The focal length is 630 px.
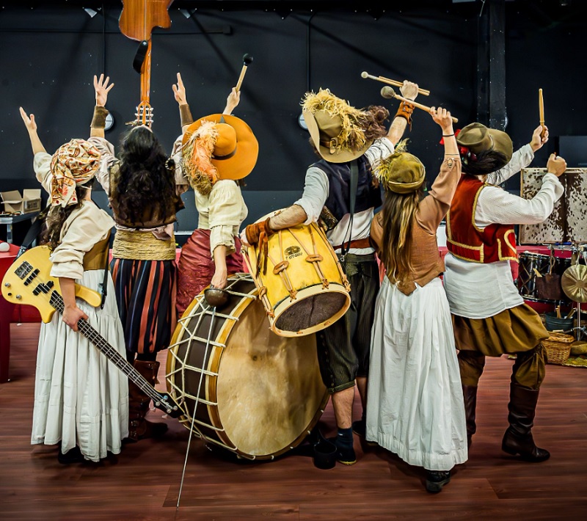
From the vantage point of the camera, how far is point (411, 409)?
2748 millimetres

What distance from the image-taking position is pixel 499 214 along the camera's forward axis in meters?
2.80

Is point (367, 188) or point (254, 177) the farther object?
point (254, 177)

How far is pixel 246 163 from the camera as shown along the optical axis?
330 cm

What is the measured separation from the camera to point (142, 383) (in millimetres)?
2947

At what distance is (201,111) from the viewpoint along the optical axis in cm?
808

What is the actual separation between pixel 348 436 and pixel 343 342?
463 mm

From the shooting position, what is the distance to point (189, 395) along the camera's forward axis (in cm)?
279

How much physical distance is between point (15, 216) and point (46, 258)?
4.57 meters

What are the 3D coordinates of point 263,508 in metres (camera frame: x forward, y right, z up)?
(2.60, -0.12, -1.03)

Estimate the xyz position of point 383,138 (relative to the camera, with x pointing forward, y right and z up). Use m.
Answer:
(3.06, 0.44, 0.60)

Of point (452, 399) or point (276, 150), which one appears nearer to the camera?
point (452, 399)

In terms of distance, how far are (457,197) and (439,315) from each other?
59 centimetres

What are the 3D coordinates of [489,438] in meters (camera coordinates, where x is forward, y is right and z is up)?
(3.29, 1.03, -0.93)

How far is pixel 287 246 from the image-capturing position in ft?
8.72

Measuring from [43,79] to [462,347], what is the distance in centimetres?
690

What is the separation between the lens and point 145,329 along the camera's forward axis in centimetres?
323

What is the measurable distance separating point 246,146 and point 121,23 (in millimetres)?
2095

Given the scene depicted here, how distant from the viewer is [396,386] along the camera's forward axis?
9.34ft

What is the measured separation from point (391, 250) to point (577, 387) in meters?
2.13

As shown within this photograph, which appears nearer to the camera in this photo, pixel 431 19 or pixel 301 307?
pixel 301 307
